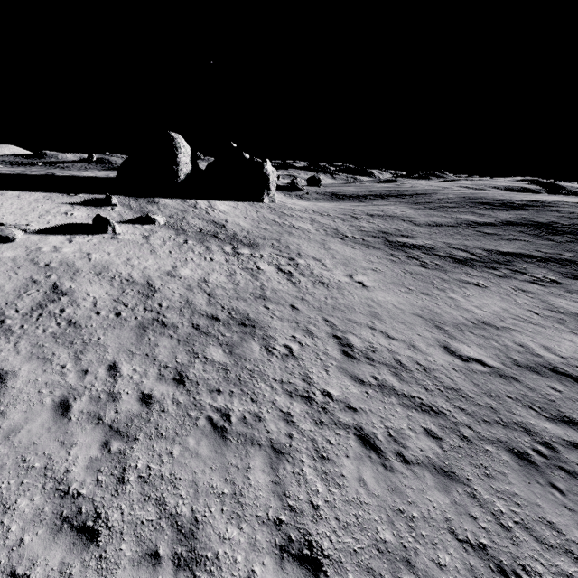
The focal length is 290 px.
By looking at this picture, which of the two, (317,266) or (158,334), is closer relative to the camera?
(158,334)

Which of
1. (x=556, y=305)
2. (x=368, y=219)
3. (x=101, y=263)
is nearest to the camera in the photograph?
(x=101, y=263)

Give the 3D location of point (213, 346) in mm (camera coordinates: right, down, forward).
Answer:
(-2872, 2184, 11008)

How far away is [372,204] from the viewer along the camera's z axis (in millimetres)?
66062

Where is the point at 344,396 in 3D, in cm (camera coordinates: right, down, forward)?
(180, 349, 934)

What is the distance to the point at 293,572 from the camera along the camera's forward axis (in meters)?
5.17

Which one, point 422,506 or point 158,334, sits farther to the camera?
point 158,334

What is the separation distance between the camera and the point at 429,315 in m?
15.3

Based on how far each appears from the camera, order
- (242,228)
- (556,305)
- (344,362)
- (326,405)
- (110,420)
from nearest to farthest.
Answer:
1. (110,420)
2. (326,405)
3. (344,362)
4. (556,305)
5. (242,228)

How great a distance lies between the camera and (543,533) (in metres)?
6.13

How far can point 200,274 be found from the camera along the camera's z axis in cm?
1722

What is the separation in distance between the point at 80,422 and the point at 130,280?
9.04 m

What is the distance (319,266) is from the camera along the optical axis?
69.7ft

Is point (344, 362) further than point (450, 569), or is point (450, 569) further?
point (344, 362)

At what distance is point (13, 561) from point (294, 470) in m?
5.20

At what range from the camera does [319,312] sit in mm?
14664

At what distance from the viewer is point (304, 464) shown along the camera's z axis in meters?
7.07

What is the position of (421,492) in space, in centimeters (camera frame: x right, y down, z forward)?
(307, 473, 671)

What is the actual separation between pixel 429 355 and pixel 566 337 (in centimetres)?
776

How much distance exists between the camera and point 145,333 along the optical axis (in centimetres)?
1113

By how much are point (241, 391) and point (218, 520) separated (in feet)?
11.7

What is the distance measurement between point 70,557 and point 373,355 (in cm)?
996

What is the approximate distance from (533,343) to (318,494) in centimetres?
1270
